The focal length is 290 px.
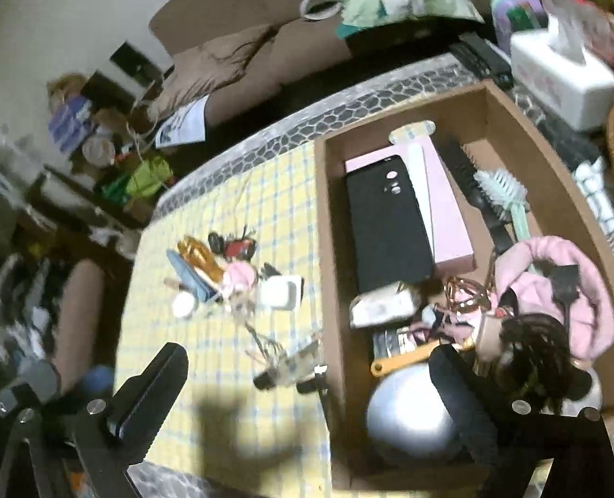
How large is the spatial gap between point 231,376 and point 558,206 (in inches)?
16.29

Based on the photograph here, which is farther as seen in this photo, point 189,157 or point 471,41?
point 189,157

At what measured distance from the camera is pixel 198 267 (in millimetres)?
459

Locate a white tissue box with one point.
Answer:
(563, 71)

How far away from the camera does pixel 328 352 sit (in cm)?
20.9

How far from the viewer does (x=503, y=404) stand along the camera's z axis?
0.207 ft

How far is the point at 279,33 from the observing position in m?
1.043

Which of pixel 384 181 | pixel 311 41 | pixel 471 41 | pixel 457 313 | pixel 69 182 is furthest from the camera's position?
pixel 69 182

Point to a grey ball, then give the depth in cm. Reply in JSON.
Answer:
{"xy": [410, 413], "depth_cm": 18.3}

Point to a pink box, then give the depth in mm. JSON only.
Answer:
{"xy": [449, 209], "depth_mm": 265}

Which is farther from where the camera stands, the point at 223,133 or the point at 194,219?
the point at 223,133

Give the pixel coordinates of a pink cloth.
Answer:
(596, 301)

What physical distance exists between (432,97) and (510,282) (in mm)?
223

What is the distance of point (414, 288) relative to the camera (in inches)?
8.81

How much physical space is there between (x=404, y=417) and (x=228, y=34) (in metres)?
1.640

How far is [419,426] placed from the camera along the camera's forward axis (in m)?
0.174

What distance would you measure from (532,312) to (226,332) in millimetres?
362

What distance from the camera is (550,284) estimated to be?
16.5 cm

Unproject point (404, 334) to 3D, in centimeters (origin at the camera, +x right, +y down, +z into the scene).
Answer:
(8.8, 7.7, 24.5)

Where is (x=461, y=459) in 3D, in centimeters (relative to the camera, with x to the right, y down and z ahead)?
(11.2, 15.2, 14.9)

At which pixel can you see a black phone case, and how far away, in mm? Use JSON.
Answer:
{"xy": [387, 218], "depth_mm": 294}

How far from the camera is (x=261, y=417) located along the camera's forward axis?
0.984 feet

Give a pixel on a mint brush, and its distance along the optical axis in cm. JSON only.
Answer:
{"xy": [506, 195], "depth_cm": 23.9}
